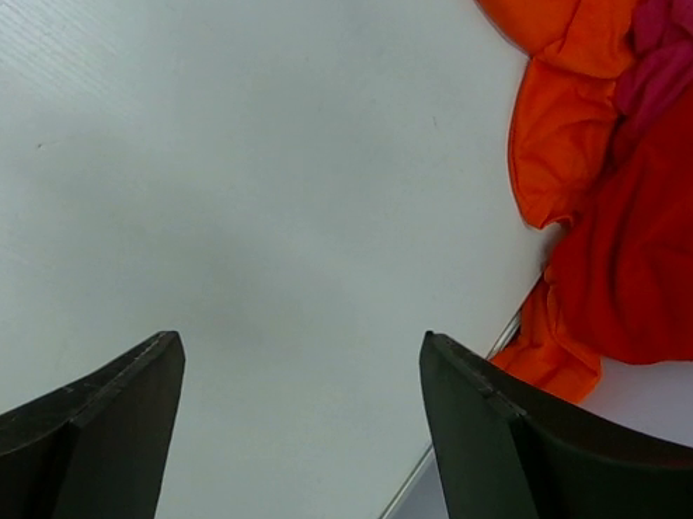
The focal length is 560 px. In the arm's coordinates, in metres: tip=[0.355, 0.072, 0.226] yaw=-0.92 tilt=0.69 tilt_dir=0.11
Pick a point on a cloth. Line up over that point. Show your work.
Cloth: at (685, 23)
Going straight down, the gripper lands at: (166, 211)
Offset right in the picture ≈ 0.348 m
Offset up in the picture ≈ 0.116 m
Picture right, in the arm's axes = (cos(yaw), sin(yaw)) = (cos(-0.92), sin(-0.92)) = (0.606, -0.796)
Picture up, in the arm's axes = (-sin(yaw), cos(yaw)) = (0.796, 0.606)
Move = offset right * picture right + offset up * picture up = 0.348 * (0.606, -0.796) + 0.116 * (0.796, 0.606) = (0.303, -0.207) m
Target = tip + move = (0.355, 0.072) + (0.303, -0.207) = (0.658, -0.135) m
Length of the move = sqrt(0.303^2 + (-0.207)^2) = 0.367 m
Lined up before moving (within 0.02 m)? 0.367 >= 0.02, so no
